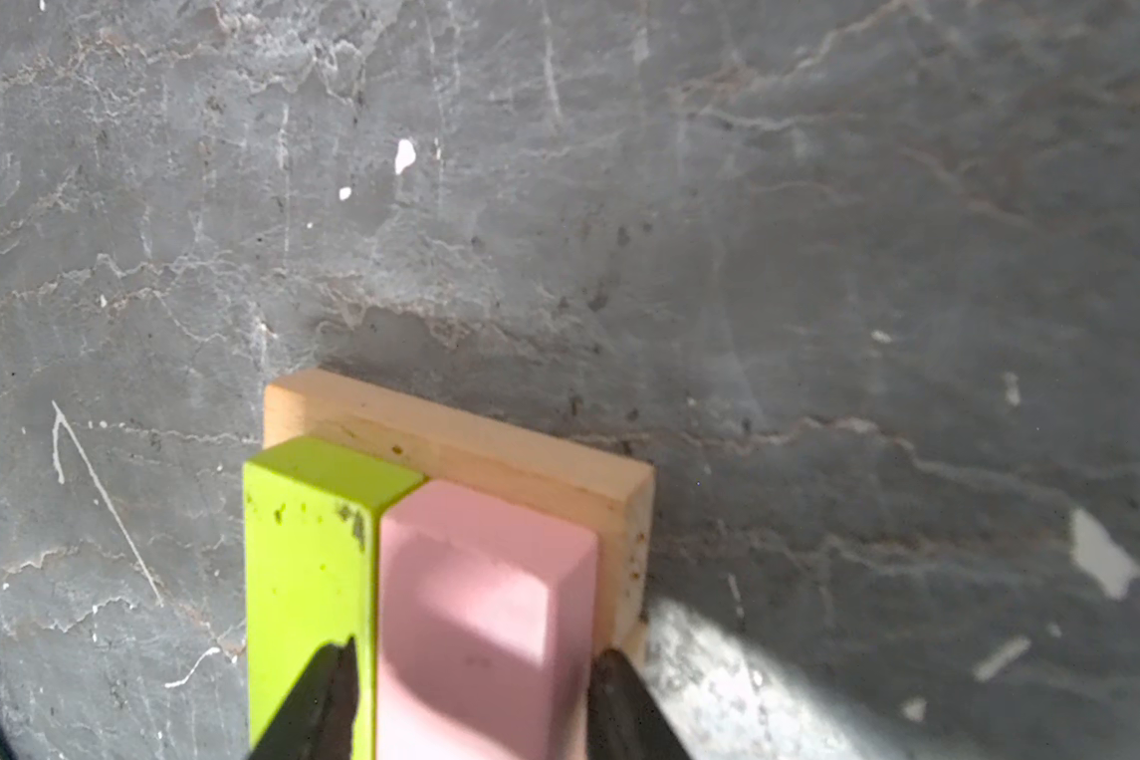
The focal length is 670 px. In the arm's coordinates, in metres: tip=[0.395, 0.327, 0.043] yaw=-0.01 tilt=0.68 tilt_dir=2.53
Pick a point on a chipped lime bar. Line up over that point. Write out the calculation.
Chipped lime bar: at (305, 557)
Spot straight below the gripper: (464, 676)
Gap right in the image ≈ -0.029 m
Gap up in the image ≈ 0.010 m
Image right, in the arm's axes = (cos(yaw), sin(yaw)) = (cos(-0.01), sin(-0.01)) = (1.000, -0.010)
Image up, in the arm's axes = (-sin(yaw), cos(yaw)) = (0.010, 1.000)
Move = gap right * image right + gap up * image up = -0.029 * (1.000, -0.010) + 0.010 * (0.010, 1.000) = (-0.029, 0.010) m
Target = tip + move = (0.395, 0.327) + (-0.029, 0.010) = (0.366, 0.337) m
Distance to move = sqrt((-0.029)^2 + 0.010^2) = 0.031 m
Already lined up (within 0.02 m)? 0.031 >= 0.02, so no
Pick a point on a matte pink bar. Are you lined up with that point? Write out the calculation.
Matte pink bar: at (487, 587)
Spot straight below the gripper: (464, 676)
Gap right in the image ≈ 0.005 m
Gap up in the image ≈ 0.015 m
Image right, in the arm's axes = (cos(yaw), sin(yaw)) = (cos(-0.01), sin(-0.01)) = (1.000, -0.010)
Image up, in the arm's axes = (-sin(yaw), cos(yaw)) = (0.010, 1.000)
Move = gap right * image right + gap up * image up = 0.005 * (1.000, -0.010) + 0.015 * (0.010, 1.000) = (0.005, 0.015) m
Target = tip + move = (0.395, 0.327) + (0.005, 0.015) = (0.400, 0.342) m
Distance to move = sqrt(0.005^2 + 0.015^2) = 0.016 m
Lined up (within 0.02 m)? 0.016 < 0.02, so yes
